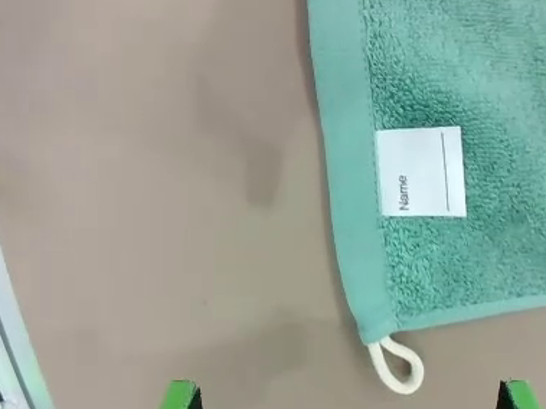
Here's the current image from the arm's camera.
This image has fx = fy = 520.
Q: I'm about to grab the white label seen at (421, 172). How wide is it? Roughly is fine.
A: 3 centimetres.
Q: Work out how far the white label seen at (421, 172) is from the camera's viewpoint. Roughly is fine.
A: 19 centimetres.
